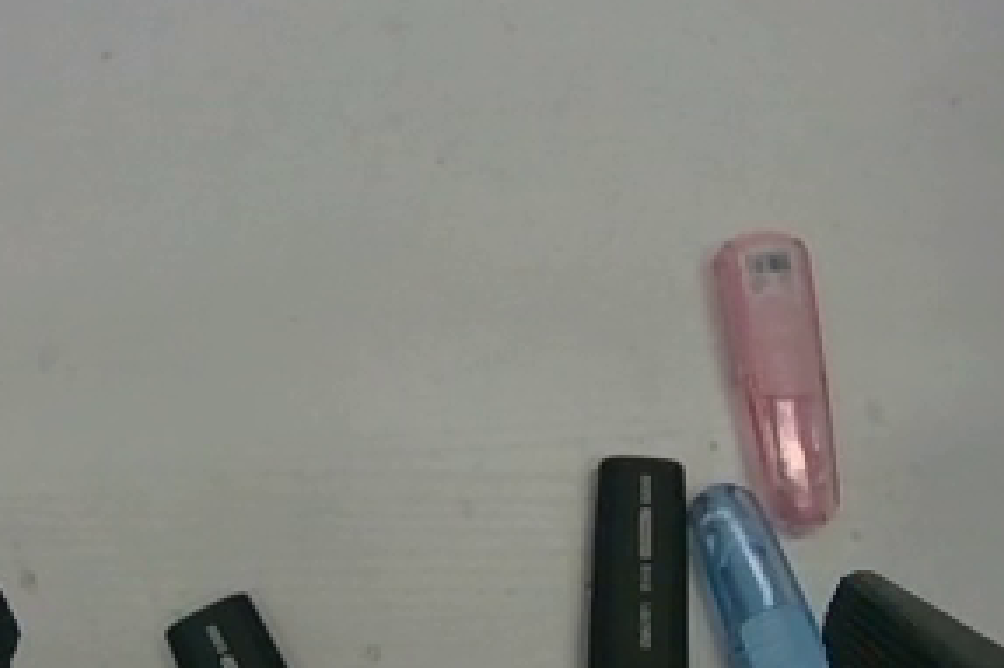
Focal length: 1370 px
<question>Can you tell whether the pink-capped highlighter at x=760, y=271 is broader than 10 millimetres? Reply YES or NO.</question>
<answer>YES</answer>
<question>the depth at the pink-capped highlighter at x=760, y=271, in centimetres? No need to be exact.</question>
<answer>About 39 centimetres</answer>
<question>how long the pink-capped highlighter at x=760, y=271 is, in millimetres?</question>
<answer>About 85 millimetres</answer>
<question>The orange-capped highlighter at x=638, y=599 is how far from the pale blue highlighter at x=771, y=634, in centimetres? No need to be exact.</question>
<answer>About 4 centimetres</answer>
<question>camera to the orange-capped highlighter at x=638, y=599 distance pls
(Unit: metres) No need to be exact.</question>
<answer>About 0.36 metres</answer>
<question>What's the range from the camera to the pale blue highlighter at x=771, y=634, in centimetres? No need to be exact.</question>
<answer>About 36 centimetres</answer>
